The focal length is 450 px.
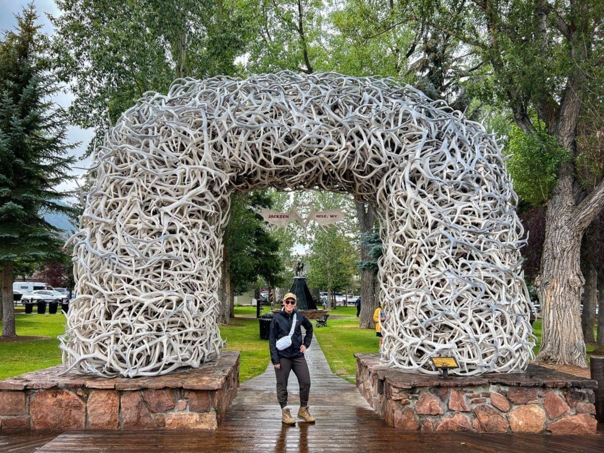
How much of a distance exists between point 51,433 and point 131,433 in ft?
2.60

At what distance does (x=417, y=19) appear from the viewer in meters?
11.6

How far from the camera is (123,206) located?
518 centimetres

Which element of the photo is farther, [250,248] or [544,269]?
[250,248]

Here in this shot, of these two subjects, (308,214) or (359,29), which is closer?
(308,214)

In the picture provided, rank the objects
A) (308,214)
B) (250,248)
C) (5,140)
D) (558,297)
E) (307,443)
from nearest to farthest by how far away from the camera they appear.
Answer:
1. (307,443)
2. (308,214)
3. (558,297)
4. (5,140)
5. (250,248)

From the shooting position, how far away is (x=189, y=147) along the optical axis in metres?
5.40

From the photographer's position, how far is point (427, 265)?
5137mm

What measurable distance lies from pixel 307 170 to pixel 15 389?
3973mm

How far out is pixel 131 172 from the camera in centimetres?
527

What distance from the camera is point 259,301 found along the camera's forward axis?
22.4m

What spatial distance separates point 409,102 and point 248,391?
4889 mm

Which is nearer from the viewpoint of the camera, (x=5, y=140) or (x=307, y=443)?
(x=307, y=443)

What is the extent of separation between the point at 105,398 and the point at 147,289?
116 centimetres

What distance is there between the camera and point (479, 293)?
16.4ft

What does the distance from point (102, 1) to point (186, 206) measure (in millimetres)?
12631

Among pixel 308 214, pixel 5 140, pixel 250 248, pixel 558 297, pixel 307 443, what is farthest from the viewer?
pixel 250 248

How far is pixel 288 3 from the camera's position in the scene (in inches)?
708

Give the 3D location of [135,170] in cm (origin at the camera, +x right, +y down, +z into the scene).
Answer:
(-198, -66, 533)

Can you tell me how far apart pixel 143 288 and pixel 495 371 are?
4.02 m

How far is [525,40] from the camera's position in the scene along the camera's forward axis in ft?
34.3

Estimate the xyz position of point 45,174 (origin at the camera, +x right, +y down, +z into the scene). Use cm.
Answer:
(-859, -175, 1506)

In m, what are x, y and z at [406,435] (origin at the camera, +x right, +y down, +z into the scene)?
(1.08, 2.16, 4.65)
